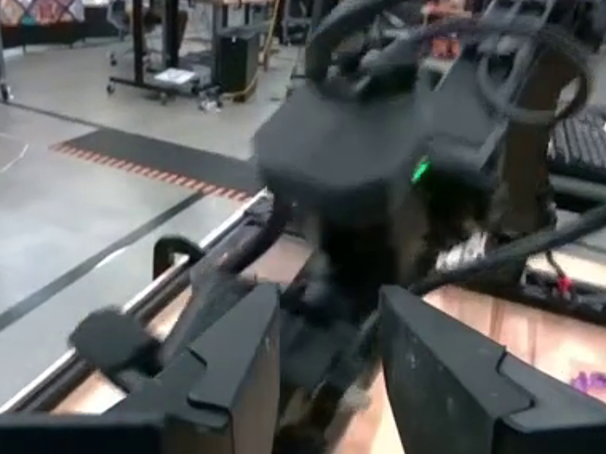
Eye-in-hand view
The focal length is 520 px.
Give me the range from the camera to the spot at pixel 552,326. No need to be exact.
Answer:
About 0.65 m
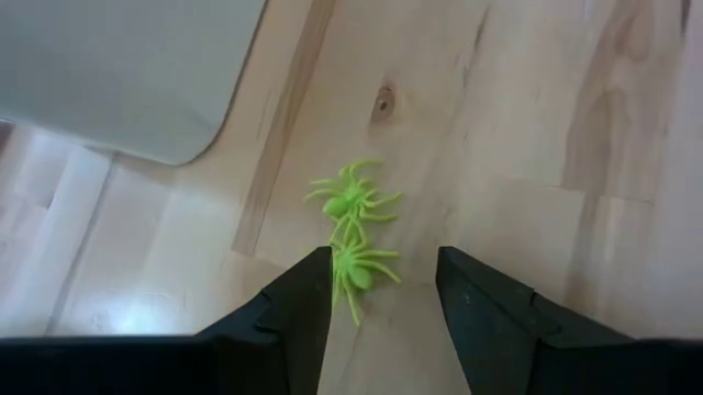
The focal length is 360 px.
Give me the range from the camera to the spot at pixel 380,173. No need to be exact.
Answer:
About 0.12 m
